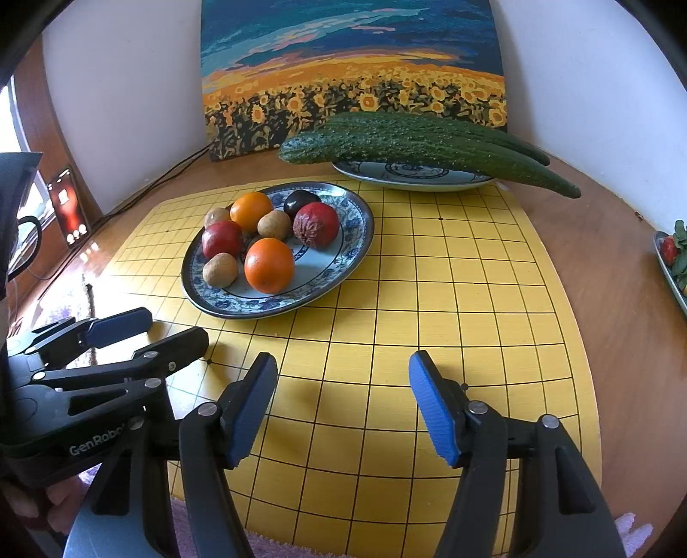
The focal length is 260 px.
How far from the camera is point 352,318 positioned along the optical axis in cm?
15.0

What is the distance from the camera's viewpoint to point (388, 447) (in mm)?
102

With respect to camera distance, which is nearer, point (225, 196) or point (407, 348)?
point (407, 348)

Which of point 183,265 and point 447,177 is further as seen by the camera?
point 447,177

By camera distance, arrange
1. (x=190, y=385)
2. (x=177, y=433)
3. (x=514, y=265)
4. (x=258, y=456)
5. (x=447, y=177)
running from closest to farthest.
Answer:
(x=177, y=433) → (x=258, y=456) → (x=190, y=385) → (x=514, y=265) → (x=447, y=177)

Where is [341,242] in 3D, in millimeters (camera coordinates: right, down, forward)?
(-3, -32, 185)

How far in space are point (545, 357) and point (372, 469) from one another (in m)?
0.111

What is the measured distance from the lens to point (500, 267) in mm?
161

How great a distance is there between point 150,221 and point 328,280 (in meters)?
0.291

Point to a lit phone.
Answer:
(69, 210)

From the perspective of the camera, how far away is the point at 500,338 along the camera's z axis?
129 mm

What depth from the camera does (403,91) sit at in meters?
0.301

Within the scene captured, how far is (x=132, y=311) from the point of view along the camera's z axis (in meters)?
0.144

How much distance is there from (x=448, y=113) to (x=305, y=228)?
31.6 cm

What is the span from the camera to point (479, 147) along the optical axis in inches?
6.79

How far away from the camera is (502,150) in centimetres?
16.9

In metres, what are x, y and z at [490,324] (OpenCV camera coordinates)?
(0.083, 0.021, 0.135)

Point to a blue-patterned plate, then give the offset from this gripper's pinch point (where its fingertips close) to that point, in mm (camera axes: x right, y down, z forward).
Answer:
[241,307], offset (-65, -24, 24)

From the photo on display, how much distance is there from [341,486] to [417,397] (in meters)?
0.053
